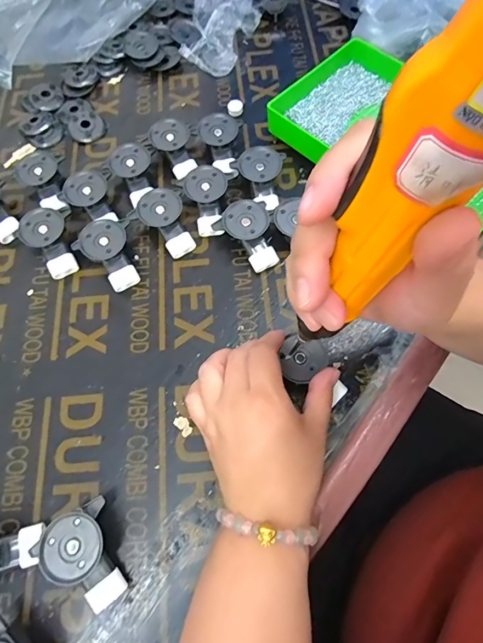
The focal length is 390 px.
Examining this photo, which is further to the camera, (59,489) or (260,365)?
(59,489)

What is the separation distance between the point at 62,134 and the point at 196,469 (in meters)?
0.408

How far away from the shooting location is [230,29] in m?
0.476

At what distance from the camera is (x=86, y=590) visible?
0.274 metres

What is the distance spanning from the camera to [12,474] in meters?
0.314

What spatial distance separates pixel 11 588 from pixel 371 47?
611 mm

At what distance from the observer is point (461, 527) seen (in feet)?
0.952

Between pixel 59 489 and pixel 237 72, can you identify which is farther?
pixel 237 72

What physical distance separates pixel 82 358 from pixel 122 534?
0.486 ft

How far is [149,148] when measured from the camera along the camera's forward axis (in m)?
0.404

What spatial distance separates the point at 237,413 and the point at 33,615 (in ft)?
0.686

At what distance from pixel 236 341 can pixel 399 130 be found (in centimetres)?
24.7

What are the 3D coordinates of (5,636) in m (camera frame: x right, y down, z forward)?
(-0.155, 0.206, 0.257)

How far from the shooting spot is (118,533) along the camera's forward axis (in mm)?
297

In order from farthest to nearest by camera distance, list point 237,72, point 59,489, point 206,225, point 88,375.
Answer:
point 237,72 → point 206,225 → point 88,375 → point 59,489

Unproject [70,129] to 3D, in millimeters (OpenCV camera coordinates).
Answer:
(-197, -221, 442)

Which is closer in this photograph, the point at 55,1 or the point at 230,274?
the point at 230,274

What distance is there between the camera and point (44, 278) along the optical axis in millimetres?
381

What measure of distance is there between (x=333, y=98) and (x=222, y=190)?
176 mm

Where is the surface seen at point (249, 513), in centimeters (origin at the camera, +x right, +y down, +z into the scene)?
(0.5, 12.2, 24.8)

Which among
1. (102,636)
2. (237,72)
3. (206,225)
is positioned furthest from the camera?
(237,72)

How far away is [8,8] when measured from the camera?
1.671ft

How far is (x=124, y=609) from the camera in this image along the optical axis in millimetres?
279
